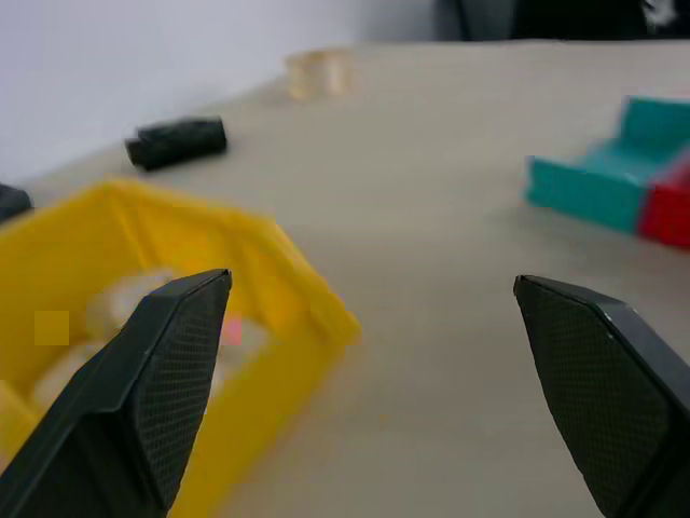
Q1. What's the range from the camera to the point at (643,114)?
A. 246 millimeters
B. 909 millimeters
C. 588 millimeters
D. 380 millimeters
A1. D

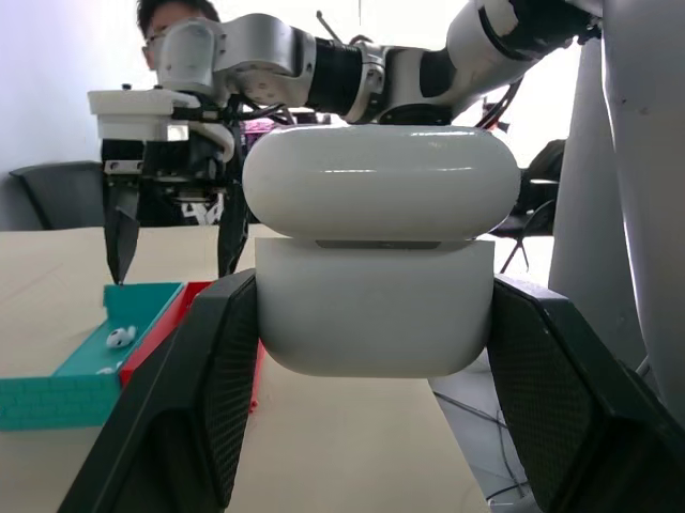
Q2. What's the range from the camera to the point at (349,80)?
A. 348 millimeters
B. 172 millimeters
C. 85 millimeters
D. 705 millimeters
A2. A

